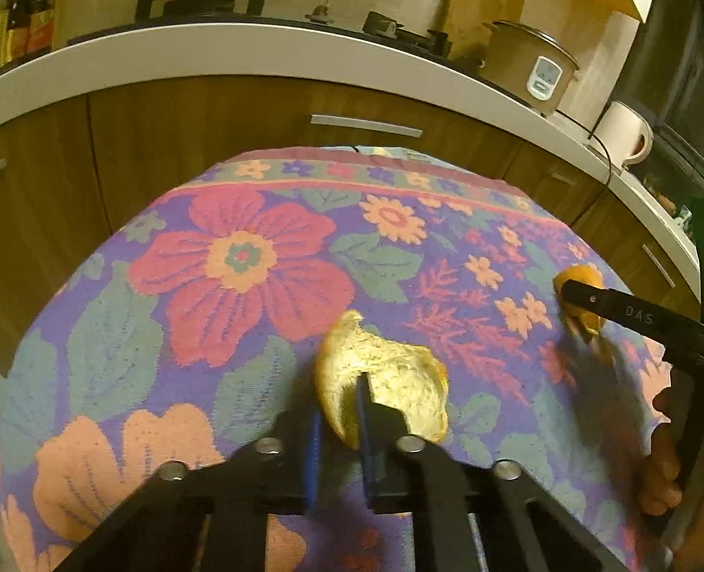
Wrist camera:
The spot at pixel (283, 46) — depth, in inches? Answer: 8.7 inches
The spot at pixel (310, 442) — depth, in inches? Answer: 3.1 inches
The spot at pixel (391, 255) — depth, in inches? Answer: 8.0 inches
